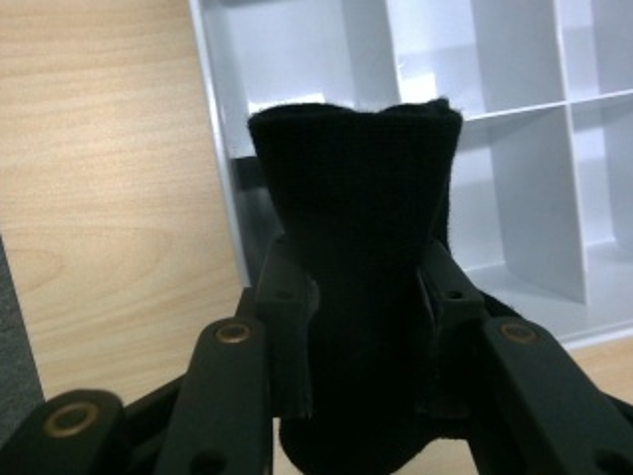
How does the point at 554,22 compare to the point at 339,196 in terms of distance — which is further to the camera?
the point at 554,22

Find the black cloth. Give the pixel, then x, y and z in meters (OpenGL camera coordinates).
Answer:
(357, 179), at (0.007, 0.011, -0.079)

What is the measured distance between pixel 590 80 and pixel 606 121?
2.2 centimetres

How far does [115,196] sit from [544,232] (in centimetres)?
18.5

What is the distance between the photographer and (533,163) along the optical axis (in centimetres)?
17.8

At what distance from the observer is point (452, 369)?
80 mm

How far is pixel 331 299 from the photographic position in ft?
0.295

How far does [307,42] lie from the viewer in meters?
0.192

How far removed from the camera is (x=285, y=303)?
0.254 ft

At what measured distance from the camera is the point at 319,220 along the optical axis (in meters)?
0.083

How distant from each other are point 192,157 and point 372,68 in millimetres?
87

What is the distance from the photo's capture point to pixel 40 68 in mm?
178

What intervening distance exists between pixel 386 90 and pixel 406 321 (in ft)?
0.321

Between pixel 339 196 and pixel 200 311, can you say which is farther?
pixel 200 311

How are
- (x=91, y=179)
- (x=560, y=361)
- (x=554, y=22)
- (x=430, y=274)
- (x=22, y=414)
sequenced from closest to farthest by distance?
(x=560, y=361) < (x=430, y=274) < (x=554, y=22) < (x=91, y=179) < (x=22, y=414)

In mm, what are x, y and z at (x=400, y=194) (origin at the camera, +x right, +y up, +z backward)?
(16, 8, -81)

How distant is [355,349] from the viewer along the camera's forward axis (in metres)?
0.093

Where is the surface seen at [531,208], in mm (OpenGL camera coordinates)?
(93, 12, -186)
